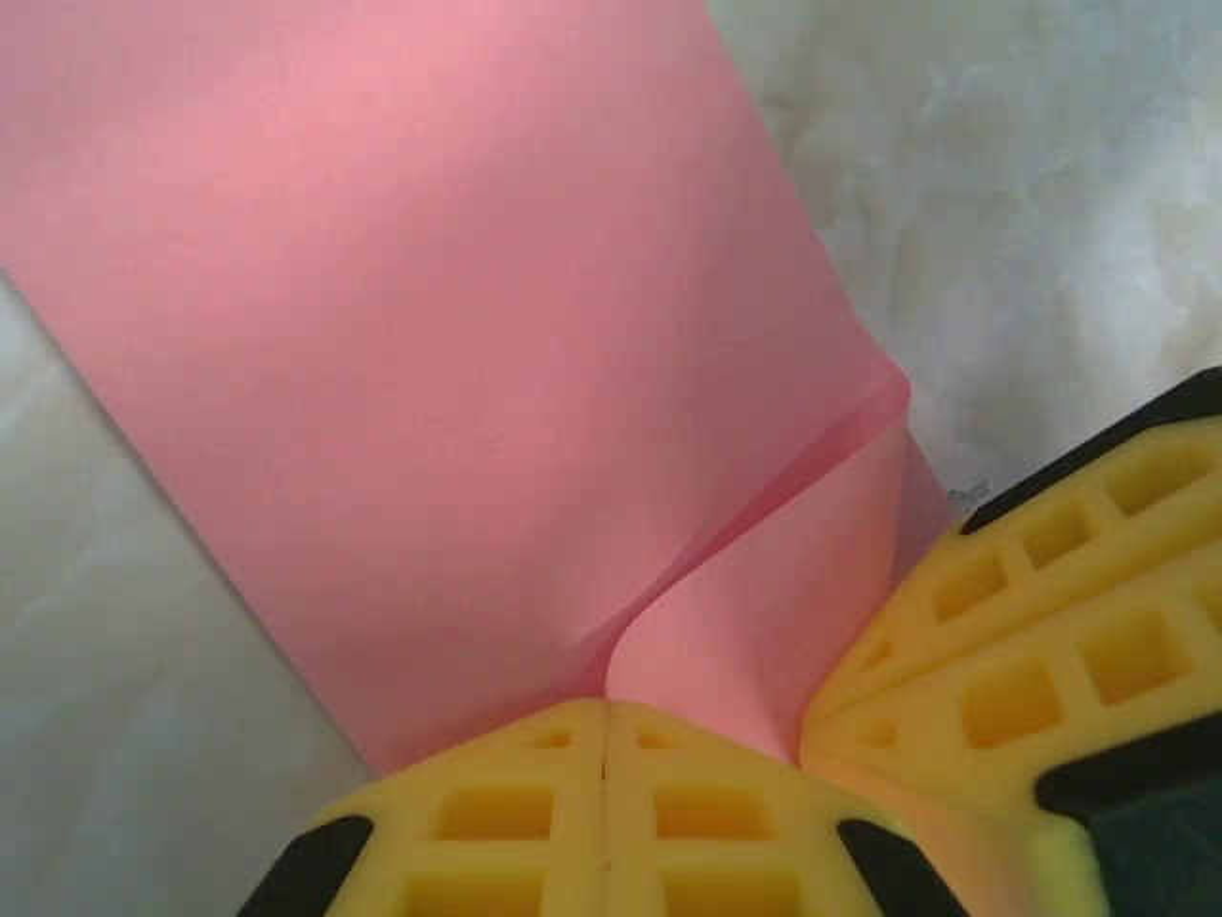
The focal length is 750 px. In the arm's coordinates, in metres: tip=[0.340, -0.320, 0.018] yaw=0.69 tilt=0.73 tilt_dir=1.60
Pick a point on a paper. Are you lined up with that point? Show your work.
Paper: at (440, 344)
Spot straight below the gripper: (594, 734)
Gap right in the image ≈ -0.022 m
Gap up in the image ≈ 0.048 m
Image right, in the arm's axes = (cos(yaw), sin(yaw)) = (cos(0.69), sin(0.69)) = (0.771, 0.637)
Image up, in the arm's axes = (-sin(yaw), cos(yaw)) = (-0.637, 0.771)
Move = gap right * image right + gap up * image up = -0.022 * (0.771, 0.637) + 0.048 * (-0.637, 0.771) = (-0.048, 0.023) m
Target = tip + move = (0.340, -0.320) + (-0.048, 0.023) = (0.292, -0.297) m
Distance to move = sqrt((-0.048)^2 + 0.023^2) = 0.053 m
Lined up (within 0.02 m)? 0.053 >= 0.02, so no
